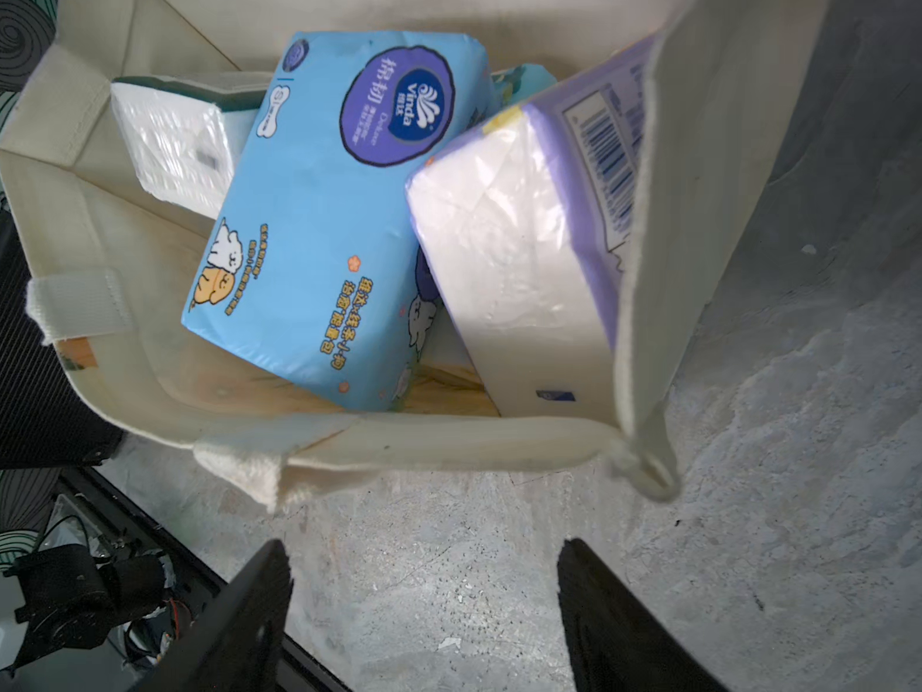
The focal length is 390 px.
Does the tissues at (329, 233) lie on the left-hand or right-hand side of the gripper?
Left.
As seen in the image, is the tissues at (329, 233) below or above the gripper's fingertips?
Above.
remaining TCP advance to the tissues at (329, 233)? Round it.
Approximately 10 centimeters.
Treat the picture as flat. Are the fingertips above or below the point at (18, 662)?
Above.
